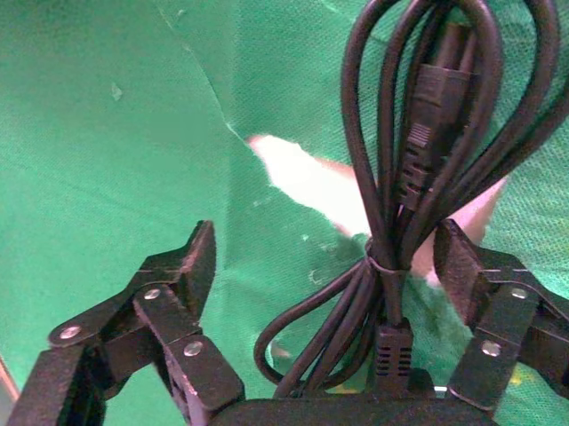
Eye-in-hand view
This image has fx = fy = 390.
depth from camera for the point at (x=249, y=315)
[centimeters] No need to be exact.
It's roughly 24 centimeters from the lens.
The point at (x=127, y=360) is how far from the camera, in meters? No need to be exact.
Estimated at 0.11 meters.
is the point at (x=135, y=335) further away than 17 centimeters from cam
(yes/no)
no
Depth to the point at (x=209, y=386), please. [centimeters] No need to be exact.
Somewhere near 8 centimeters.
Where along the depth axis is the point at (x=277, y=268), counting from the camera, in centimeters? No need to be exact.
21 centimeters or so.
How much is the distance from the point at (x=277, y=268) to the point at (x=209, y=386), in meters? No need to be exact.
About 0.13 meters.
